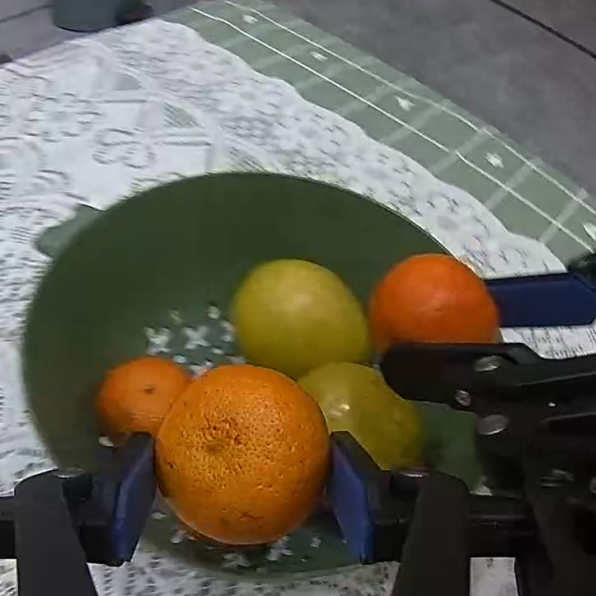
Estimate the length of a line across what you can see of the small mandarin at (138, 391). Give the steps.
Real span ≈ 4.1 cm
Edges: (110, 433), (161, 358)
Apparent span = √((161 - 110)² + (433 - 358)²) = 91 px
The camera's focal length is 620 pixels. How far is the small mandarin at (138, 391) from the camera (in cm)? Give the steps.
Depth = focal length · real span / apparent span = 620 · 4.1 / 91 = 27.9 cm
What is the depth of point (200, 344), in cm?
33.1
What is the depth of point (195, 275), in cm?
32.6
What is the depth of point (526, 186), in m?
0.459
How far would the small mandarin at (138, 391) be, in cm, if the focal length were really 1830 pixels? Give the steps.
Depth = focal length · real span / apparent span = 1830 · 4.1 / 91 = 82.5 cm
